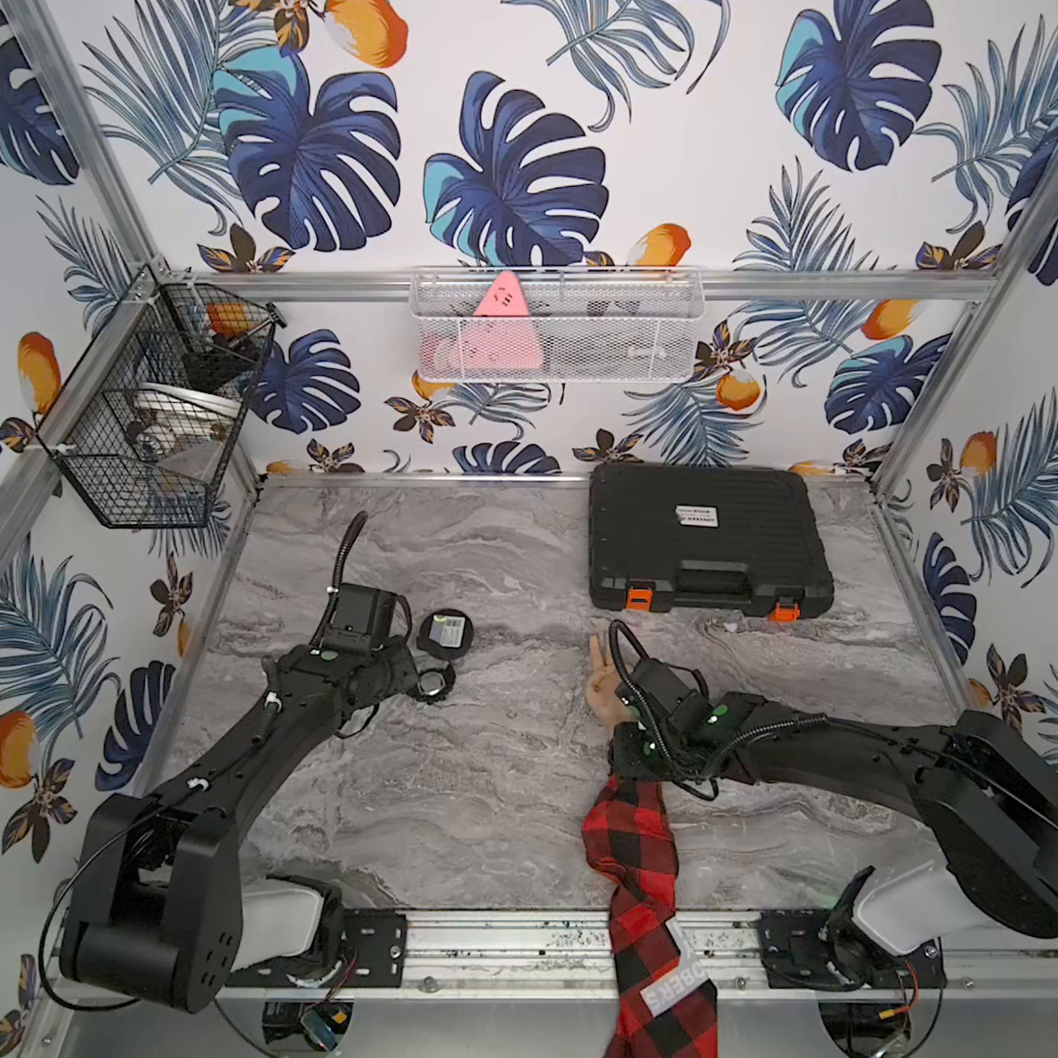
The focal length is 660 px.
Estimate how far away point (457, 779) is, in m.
0.891
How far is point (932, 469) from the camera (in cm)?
113.6
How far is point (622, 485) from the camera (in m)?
1.154
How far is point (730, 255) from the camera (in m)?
0.942
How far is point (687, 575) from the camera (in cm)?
103.1
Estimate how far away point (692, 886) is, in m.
0.809
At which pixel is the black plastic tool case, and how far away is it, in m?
(730, 539), 1.065 m
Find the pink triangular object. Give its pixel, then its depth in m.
(503, 324), 0.941 m
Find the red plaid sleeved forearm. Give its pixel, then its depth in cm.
(627, 831), 80.6 cm
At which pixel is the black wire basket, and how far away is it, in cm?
(141, 433), 85.3 cm
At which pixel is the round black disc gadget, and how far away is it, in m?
(447, 633), 1.013 m
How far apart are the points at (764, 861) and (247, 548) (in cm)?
92.6
